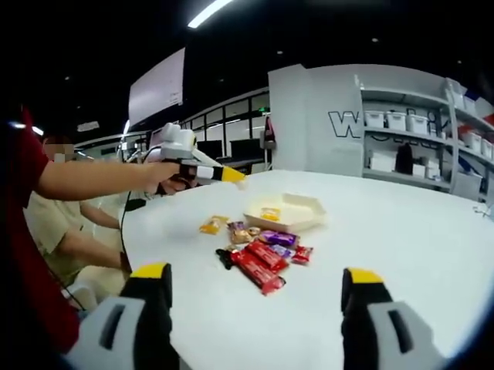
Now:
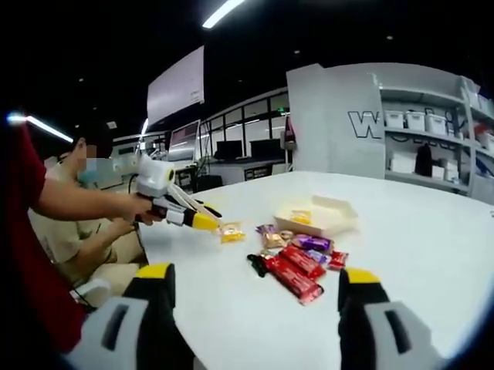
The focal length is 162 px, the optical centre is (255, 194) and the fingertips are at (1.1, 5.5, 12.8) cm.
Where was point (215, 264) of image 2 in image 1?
[189, 258]
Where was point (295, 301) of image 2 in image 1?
[257, 292]
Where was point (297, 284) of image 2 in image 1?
[259, 276]
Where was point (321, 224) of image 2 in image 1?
[288, 221]
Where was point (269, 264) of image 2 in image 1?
[235, 257]
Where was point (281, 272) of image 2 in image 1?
[245, 265]
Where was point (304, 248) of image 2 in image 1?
[269, 243]
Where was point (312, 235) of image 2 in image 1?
[279, 231]
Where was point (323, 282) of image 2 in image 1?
[285, 274]
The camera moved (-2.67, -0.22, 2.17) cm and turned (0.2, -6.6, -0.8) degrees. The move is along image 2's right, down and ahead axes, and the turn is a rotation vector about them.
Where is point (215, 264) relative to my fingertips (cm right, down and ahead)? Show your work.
Match in image 1: (189, 258)
Lens distortion: too large to triangulate
Estimated depth ≈ 24.8 cm
Right of the camera ≈ -6.7 cm
Down from the camera ≈ 11.8 cm
From the fingertips = (right, down, depth) - fingertips = (-6.7, 11.8, 24.8) - (1.1, 5.5, 12.8) = (-7.8, 6.3, 12.0) cm
Between the fingers? no
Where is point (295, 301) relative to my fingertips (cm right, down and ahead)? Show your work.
Match in image 1: (257, 292)
Lens distortion: too large to triangulate
Estimated depth ≈ 16.5 cm
Right of the camera ≈ 4.9 cm
Down from the camera ≈ 13.4 cm
From the fingertips = (right, down, depth) - fingertips = (4.9, 13.4, 16.5) - (1.1, 5.5, 12.8) = (3.8, 7.9, 3.7) cm
Between the fingers? no
